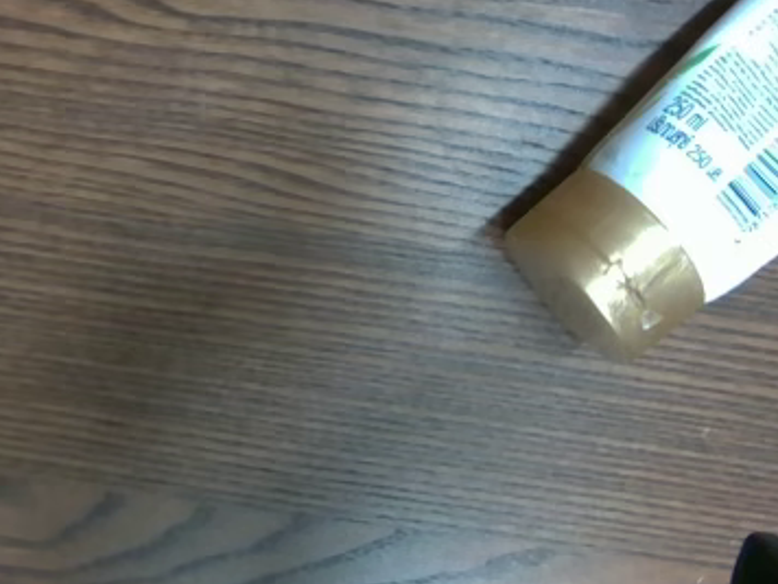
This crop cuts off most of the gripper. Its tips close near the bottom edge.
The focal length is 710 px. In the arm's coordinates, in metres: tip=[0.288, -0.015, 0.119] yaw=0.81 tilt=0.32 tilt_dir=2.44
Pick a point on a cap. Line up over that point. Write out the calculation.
Cap: pixel (599, 257)
Going straight down, the gripper lands at: (352, 374)
Gap right in the image ≈ 0.058 m
Gap up in the image ≈ 0.040 m
Image right, in the arm's axes = (cos(yaw), sin(yaw)) = (cos(0.81), sin(0.81)) = (0.689, 0.724)
Image up, in the arm's axes = (-sin(yaw), cos(yaw)) = (-0.724, 0.689)
Move = gap right × image right + gap up × image up = 0.058 × (0.689, 0.724) + 0.040 × (-0.724, 0.689) = (0.011, 0.070) m
Target = tip + move = (0.288, -0.015) + (0.011, 0.070) = (0.299, 0.055) m
Length of the move = √(0.011² + 0.070²) = 0.071 m
Already lined up (within 0.02 m)? 0.071 ≥ 0.02, so no
